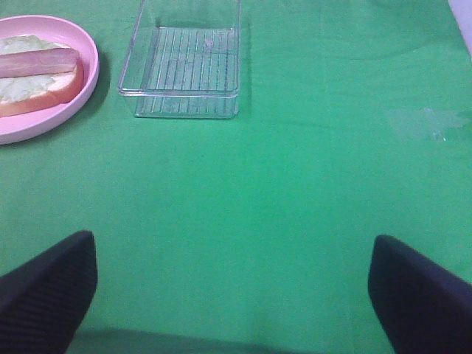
### gripper to the plate seen at (x=88, y=80) move?? left right up down fwd back
(in inches)
6.4 to the left, 0.4 up and 13.1 forward

### Alignment to the ribbed tray seen at (x=185, y=73), two components please: lateral and vertical. (in inches)
2.3 to the left and 0.5 up

### how far forward must the claw go to be level with the ribbed tray seen at (x=185, y=73)
(in inches)
15.1

